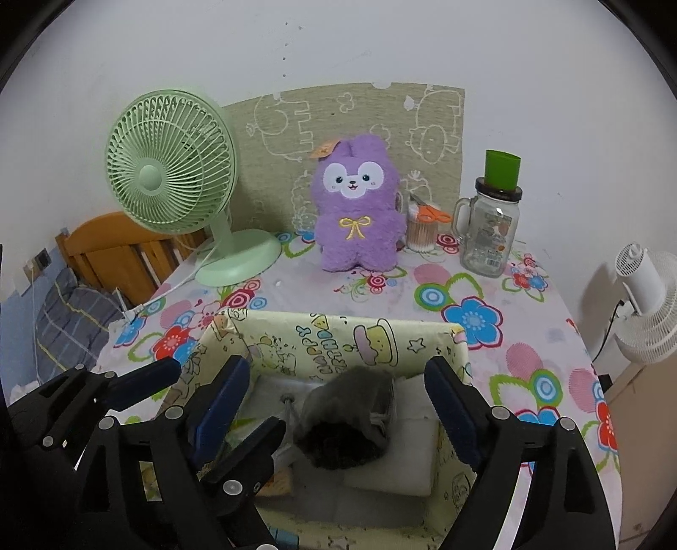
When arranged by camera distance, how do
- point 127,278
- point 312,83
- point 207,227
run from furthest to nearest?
point 127,278 > point 207,227 > point 312,83

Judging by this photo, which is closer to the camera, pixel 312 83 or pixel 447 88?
pixel 447 88

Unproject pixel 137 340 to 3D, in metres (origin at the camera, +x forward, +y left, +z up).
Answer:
(0.316, 0.313, -0.080)

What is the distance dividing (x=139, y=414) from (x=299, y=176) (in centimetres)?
46.3

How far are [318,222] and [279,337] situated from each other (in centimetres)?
23.2

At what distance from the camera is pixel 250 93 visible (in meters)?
0.35

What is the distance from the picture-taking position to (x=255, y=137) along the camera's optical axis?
41.1 centimetres

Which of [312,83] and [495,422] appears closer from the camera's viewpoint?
[495,422]

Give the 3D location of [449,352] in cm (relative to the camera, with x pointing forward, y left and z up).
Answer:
(17.2, -8.2, -4.5)

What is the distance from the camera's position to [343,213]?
0.36 m

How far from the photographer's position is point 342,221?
0.36 meters

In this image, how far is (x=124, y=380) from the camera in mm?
98

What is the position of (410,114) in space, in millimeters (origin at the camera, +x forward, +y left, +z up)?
(347, -122, 290)

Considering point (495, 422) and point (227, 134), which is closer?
point (495, 422)

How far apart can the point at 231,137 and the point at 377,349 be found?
280 mm

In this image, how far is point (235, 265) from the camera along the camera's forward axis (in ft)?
1.34

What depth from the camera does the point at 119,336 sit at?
321mm

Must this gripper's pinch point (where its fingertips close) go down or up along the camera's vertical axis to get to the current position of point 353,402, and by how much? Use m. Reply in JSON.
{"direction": "down", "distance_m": 0.028}

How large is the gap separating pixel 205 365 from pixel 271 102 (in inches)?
17.08

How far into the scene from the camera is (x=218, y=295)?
1.264ft

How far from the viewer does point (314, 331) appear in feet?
0.64

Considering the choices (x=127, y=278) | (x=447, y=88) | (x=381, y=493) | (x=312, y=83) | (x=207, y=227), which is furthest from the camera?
(x=127, y=278)

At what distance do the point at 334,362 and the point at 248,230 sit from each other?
0.39 m

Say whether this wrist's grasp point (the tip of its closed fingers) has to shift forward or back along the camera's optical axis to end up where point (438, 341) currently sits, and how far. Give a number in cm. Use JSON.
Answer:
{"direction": "forward", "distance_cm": 4.9}

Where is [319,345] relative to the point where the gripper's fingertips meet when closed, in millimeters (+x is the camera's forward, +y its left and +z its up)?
(71, 15, -7)

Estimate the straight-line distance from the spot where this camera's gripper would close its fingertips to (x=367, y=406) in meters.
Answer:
0.04

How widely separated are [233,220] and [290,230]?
137mm
